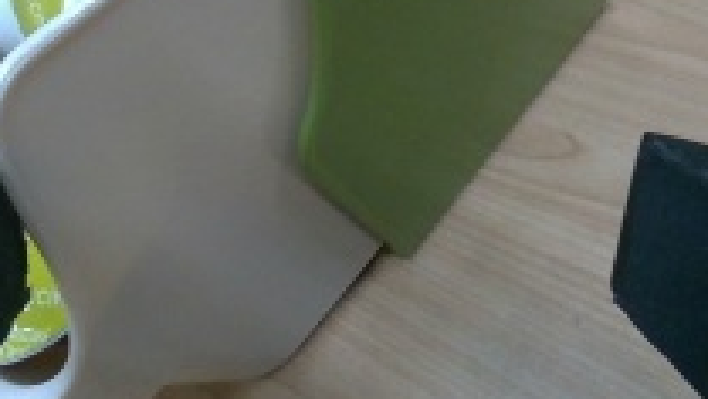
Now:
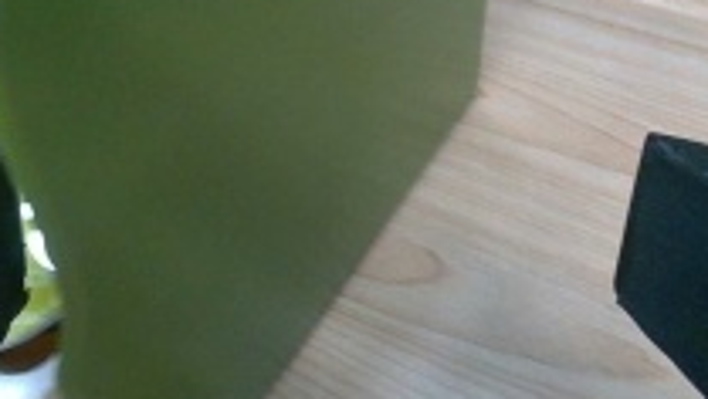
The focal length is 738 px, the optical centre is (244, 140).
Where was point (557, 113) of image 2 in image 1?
[685, 22]
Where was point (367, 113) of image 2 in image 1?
out of view
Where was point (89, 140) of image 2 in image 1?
out of view
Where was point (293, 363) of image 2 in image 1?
[444, 219]
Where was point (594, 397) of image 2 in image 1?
out of view
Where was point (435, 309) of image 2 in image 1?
[573, 178]
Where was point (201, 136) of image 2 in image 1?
out of view
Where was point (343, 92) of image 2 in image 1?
out of view
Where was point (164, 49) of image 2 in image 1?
out of view
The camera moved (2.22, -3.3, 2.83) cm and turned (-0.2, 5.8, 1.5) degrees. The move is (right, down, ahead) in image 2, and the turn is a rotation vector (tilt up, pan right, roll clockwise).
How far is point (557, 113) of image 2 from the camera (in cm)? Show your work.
Match in image 1: (685, 22)
Lens distortion: small
With the camera's turn undone = (685, 22) rotated by (0.2, -5.8, -1.5) degrees = (586, 16)
Shift in y = 16 - 113 = -97 px
Pixels from centre = 16 - 140 = -124 px
Depth = (focal length * move down - pixels from centre * move ahead) / shift = (738 * (-3.3) - (-124) * 2.83) / (-97) = (-2435.4 - (-350.92)) / (-97) = -2084.48 / (-97) = 21.5 cm
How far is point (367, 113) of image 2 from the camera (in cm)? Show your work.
Match in image 1: out of view, so can't triangulate
Depth by eye ~ 15.4 cm
